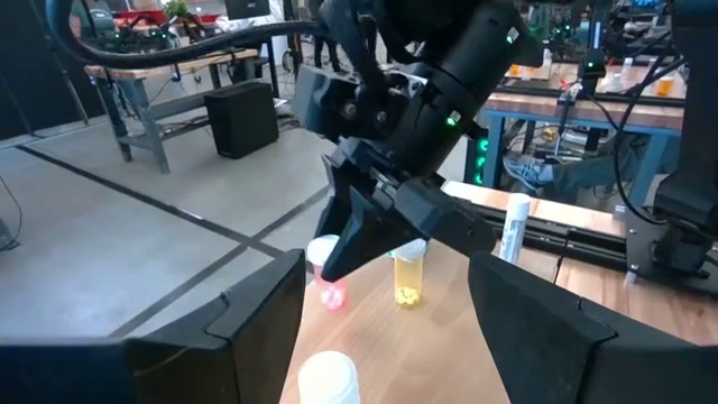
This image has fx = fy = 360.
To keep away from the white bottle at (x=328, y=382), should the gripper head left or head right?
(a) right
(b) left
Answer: a
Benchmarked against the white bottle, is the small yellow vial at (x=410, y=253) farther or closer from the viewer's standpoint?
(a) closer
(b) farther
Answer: b
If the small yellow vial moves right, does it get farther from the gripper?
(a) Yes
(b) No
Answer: a
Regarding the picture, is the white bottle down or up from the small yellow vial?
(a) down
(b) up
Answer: a
